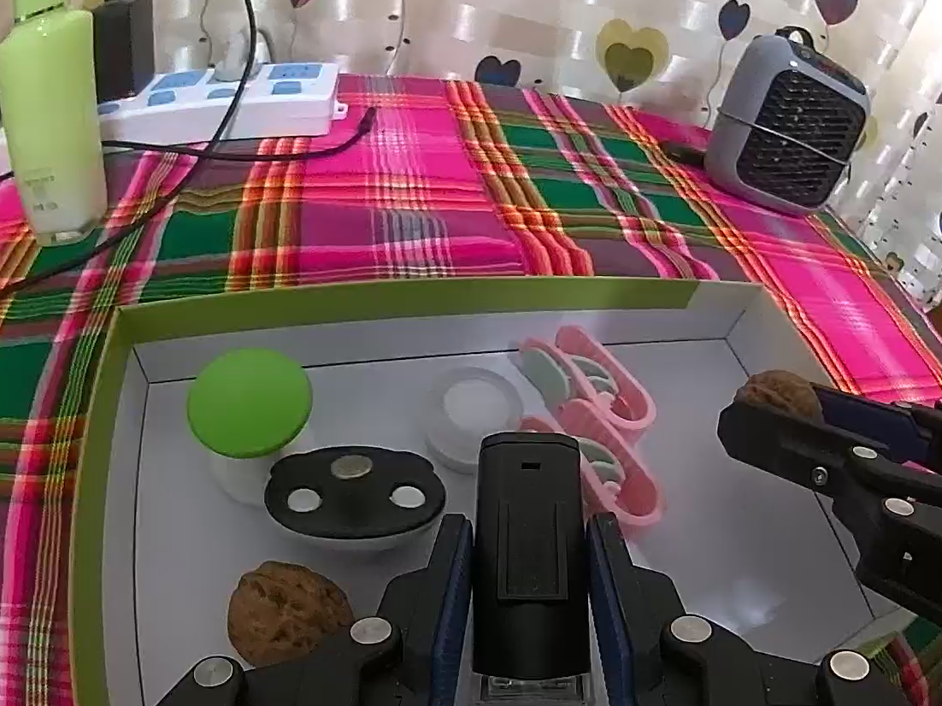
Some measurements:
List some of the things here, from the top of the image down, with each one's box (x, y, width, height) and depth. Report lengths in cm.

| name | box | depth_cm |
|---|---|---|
| gray portable heater | [704, 27, 166, 186] | 30.1 |
| pink plastic clip | [521, 325, 135, 119] | 17.0 |
| green round cap container | [187, 349, 125, 110] | 11.6 |
| pink plastic clip | [520, 398, 144, 136] | 14.8 |
| black oval plastic part | [264, 446, 182, 96] | 12.4 |

